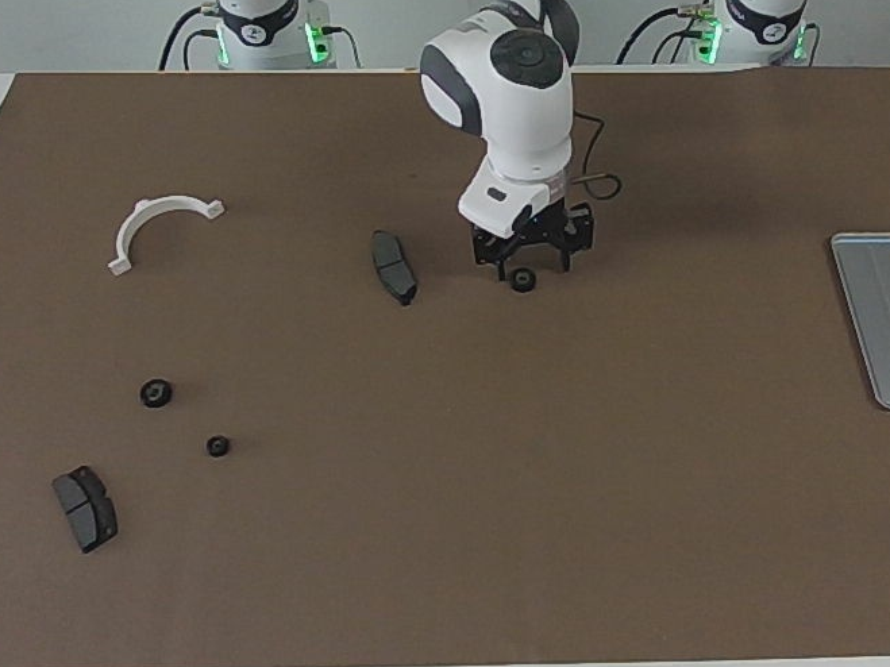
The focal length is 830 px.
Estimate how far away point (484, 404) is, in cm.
93.3
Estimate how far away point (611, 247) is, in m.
1.06
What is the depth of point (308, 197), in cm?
110.2
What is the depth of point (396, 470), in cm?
88.6
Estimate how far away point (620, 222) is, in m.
1.08
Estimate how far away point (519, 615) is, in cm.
80.4
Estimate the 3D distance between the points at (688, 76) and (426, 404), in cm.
64.0
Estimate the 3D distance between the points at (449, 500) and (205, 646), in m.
0.26
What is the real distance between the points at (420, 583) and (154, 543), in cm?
27.4
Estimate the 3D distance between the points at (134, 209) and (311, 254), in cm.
24.2
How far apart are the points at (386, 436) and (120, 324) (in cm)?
35.4
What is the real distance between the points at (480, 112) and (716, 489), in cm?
46.6
